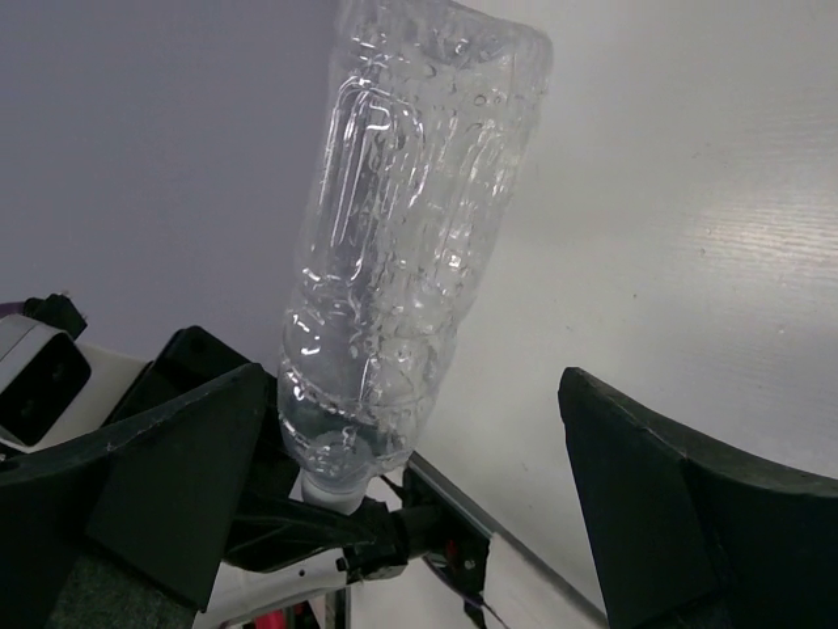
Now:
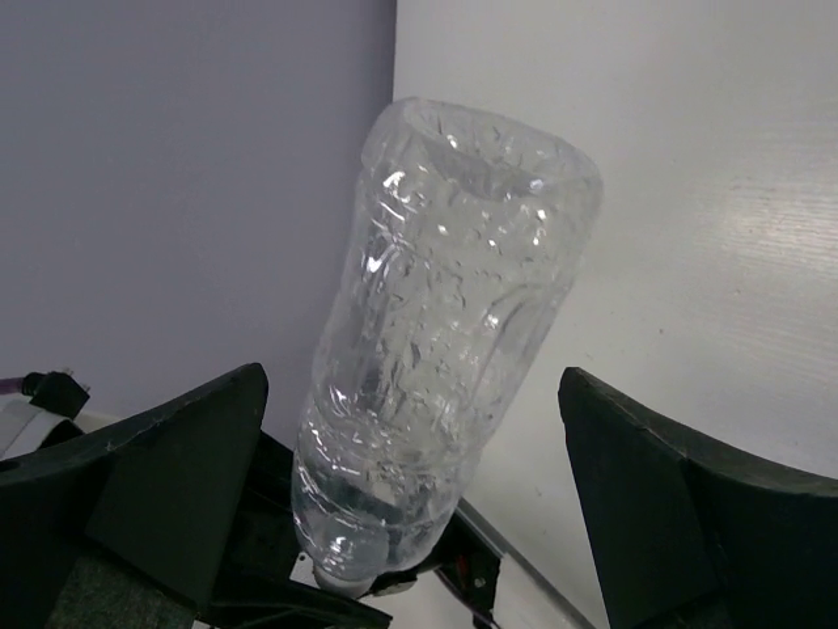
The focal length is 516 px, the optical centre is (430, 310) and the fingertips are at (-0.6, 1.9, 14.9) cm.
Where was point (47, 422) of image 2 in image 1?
[45, 333]
